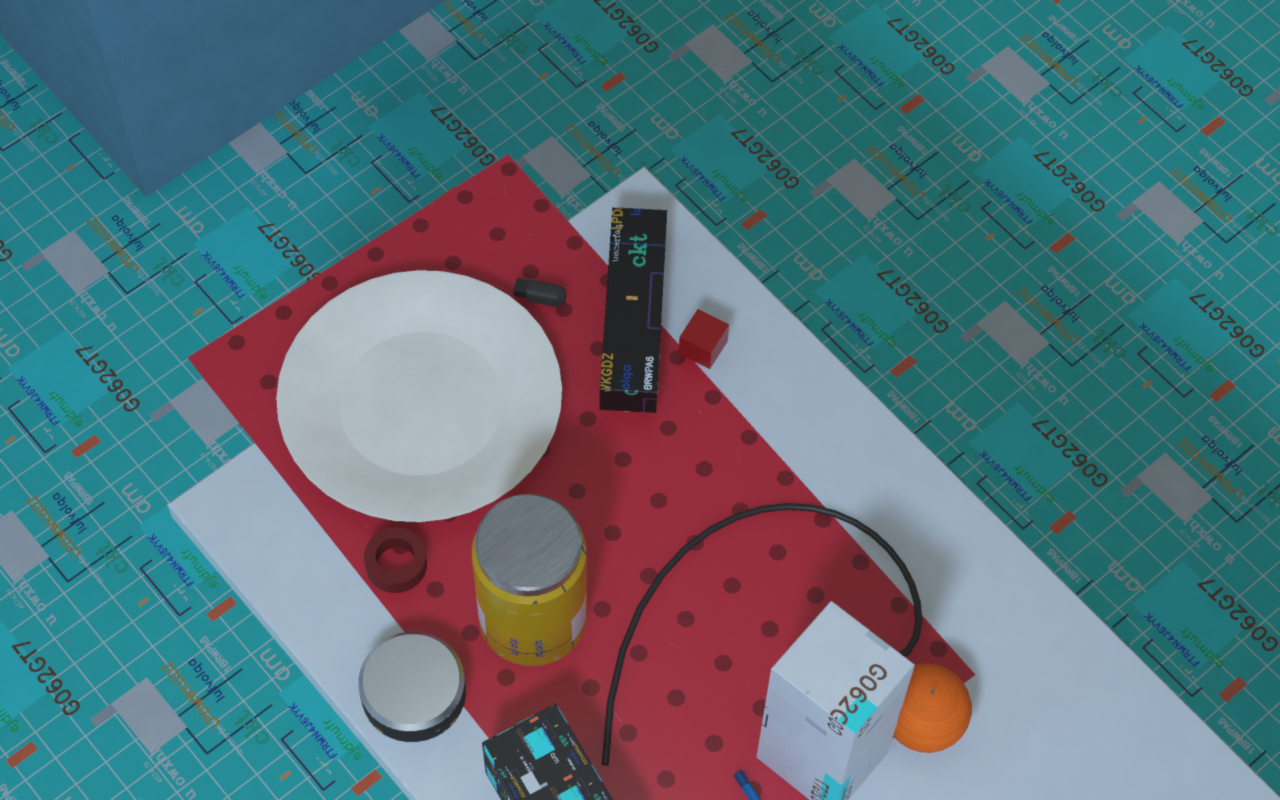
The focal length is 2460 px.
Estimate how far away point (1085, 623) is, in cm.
203.5
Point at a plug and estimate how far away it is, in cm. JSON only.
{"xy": [540, 292], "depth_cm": 215.5}
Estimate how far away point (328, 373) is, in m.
2.12
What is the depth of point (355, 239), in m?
3.22
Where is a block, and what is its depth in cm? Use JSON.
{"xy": [703, 339], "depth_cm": 212.1}
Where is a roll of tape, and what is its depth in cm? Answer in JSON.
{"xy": [389, 542], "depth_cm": 204.7}
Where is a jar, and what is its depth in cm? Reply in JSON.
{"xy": [530, 579], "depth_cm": 187.9}
